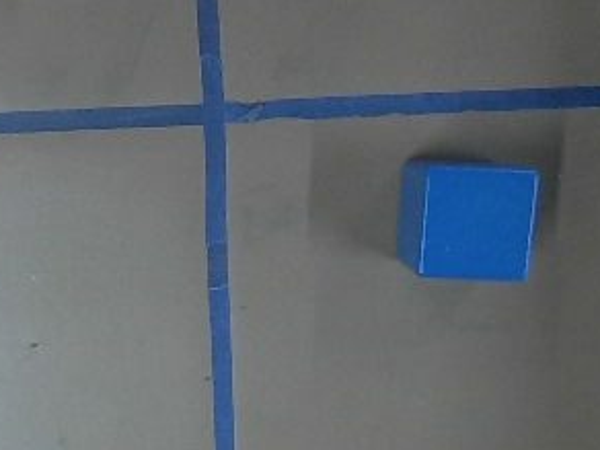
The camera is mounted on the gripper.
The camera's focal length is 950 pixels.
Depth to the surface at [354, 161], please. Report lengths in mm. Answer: 468 mm
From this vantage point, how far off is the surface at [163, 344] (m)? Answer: 0.469 m
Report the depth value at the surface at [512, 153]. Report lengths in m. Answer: 0.476 m
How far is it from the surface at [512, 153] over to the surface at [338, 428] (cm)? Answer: 16.1 cm
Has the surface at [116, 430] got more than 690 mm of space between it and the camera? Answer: no
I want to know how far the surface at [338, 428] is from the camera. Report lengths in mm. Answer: 484 mm
